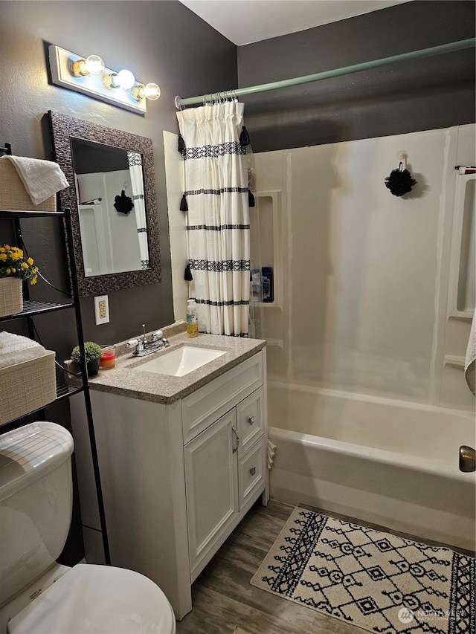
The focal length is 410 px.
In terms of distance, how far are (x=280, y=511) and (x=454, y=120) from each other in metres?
2.29

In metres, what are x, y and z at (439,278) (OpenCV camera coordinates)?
(1.17, -0.22, 2.38)

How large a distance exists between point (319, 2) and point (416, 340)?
76.9 inches

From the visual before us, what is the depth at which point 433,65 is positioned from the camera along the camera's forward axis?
7.29 feet

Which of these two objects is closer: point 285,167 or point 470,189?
point 470,189

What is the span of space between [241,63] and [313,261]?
1375 mm

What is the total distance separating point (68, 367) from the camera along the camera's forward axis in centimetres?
163

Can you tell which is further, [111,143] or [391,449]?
[391,449]

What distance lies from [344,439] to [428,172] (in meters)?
1.69

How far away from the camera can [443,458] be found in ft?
7.80

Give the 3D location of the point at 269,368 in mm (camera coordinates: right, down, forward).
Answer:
(230, 374, 2992)

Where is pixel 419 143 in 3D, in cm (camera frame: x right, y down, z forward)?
(101, -97, 229)

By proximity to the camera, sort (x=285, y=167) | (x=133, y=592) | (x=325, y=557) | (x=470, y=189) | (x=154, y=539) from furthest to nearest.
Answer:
(x=285, y=167), (x=470, y=189), (x=325, y=557), (x=154, y=539), (x=133, y=592)

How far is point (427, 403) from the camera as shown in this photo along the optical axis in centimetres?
254

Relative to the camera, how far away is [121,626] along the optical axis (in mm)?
1074

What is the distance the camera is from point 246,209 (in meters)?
2.15

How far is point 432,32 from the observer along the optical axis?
2193 mm

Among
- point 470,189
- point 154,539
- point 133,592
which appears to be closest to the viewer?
point 133,592

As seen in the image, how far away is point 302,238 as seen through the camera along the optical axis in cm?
272

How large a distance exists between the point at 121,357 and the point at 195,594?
1026mm

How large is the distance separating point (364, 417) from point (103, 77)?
7.68 ft

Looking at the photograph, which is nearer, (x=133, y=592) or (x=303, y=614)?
(x=133, y=592)

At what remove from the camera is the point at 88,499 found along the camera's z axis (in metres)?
1.70
